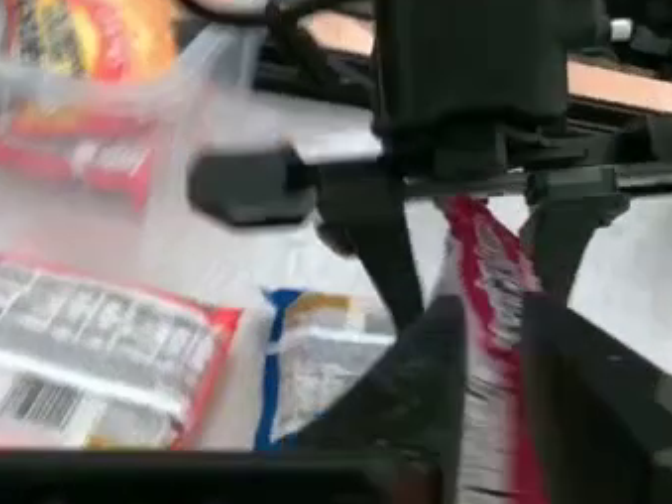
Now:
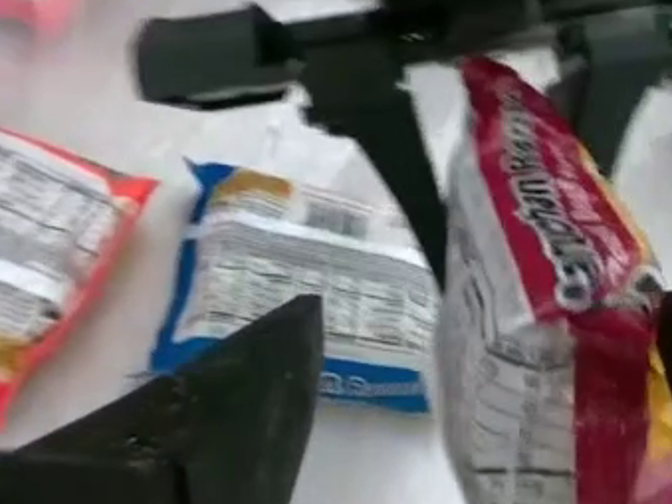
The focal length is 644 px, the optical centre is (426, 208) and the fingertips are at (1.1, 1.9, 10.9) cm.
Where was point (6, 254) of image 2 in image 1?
[138, 383]
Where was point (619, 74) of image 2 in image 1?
[572, 213]
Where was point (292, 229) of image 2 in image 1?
[355, 336]
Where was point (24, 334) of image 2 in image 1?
[160, 443]
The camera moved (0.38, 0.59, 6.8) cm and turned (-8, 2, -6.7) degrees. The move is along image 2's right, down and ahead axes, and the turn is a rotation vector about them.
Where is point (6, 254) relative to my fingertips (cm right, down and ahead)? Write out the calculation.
Same point in image 1: (138, 383)
Lens distortion: small
With the camera's turn undone = (138, 383) rotated by (8, -2, 6.7) degrees = (105, 256)
Disparity in x = 105 - 6 = 99 px
Pixels from centre = 105 - 426 = -321 px
Depth = (focal length * move right - pixels from centre * move ahead) / disparity = (644 * 0.38 - (-321) * 6.8) / 99 = (244.72 - (-2182.8)) / 99 = 2427.52 / 99 = 24.5 cm
Right of the camera ≈ -16.2 cm
Down from the camera ≈ 1.8 cm
Offset = (right, down, depth) - fingertips = (-16.2, 1.8, 24.5) - (1.1, 1.9, 10.9) = (-17.3, -0.1, 13.6) cm
Between the fingers? no
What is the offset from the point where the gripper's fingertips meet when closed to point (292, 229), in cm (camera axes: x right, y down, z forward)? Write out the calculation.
Same point in image 1: (355, 336)
Lens distortion: small
With the camera's turn undone = (355, 336) rotated by (8, -2, 6.7) degrees = (324, 235)
Disparity in x = 324 - 292 = 32 px
Pixels from centre = 324 - 426 = -102 px
Depth = (focal length * move right - pixels from centre * move ahead) / disparity = (644 * 0.38 - (-102) * 6.8) / 32 = (244.72 - (-693.6)) / 32 = 938.32 / 32 = 29.3 cm
Right of the camera = (x - centre x) * depth / focal length = (292 - 426) * 29.3 / 644 = -6.1 cm
Down from the camera = (y - centre y) * depth / focal length = (229 - 208) * 29.3 / 644 = 1.0 cm
Offset = (right, down, depth) - fingertips = (-6.1, 1.0, 29.3) - (1.1, 1.9, 10.9) = (-7.2, -0.9, 18.4) cm
Between the fingers? no
